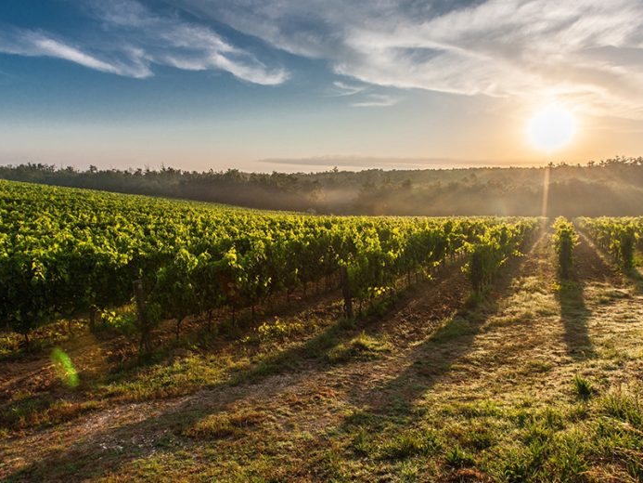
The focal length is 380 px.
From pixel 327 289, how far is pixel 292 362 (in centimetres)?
790

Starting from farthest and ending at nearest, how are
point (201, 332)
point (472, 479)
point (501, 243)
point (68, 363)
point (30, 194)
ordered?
point (30, 194)
point (501, 243)
point (201, 332)
point (68, 363)
point (472, 479)

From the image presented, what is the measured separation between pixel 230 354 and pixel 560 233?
63.8ft

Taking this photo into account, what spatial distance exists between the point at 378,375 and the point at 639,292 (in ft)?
46.6

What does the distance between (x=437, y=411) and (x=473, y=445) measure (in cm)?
121

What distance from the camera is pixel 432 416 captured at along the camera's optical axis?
6780 mm

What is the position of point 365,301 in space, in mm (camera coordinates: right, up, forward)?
(1790, -2470, 15720)

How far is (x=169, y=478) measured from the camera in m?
5.31

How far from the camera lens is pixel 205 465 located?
5589 millimetres

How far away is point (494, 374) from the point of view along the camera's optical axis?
8678mm

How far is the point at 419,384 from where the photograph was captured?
836 centimetres

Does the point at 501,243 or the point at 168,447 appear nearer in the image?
the point at 168,447

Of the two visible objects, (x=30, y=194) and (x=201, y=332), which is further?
(x=30, y=194)

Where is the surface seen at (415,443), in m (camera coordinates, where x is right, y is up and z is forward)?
(1.43, -3.08, 5.83)

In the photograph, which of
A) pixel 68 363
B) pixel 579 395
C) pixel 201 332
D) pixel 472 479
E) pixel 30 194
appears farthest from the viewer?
pixel 30 194

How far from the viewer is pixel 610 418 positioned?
6.01m

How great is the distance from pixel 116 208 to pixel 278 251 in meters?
30.4

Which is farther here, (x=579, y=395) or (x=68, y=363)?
(x=68, y=363)

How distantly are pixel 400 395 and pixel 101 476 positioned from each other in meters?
5.33

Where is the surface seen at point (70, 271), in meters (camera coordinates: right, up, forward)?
(-7.19, -0.87, 10.79)

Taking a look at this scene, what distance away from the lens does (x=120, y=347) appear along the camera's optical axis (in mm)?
10540

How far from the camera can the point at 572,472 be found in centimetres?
490

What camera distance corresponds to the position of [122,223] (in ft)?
86.3
